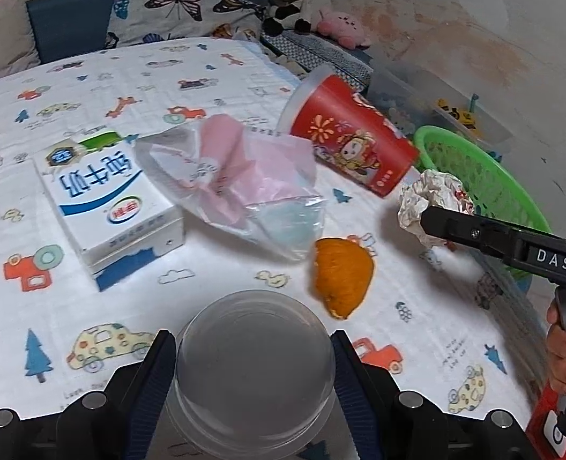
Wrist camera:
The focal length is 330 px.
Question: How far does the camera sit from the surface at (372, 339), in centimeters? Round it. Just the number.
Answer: 20

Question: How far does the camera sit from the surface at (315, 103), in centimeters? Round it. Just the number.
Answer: 26

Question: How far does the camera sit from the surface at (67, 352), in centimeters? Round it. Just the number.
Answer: 14

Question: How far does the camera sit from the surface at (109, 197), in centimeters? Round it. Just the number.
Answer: 17

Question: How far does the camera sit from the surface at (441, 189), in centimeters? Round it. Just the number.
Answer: 21

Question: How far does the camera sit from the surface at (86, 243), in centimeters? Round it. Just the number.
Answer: 15

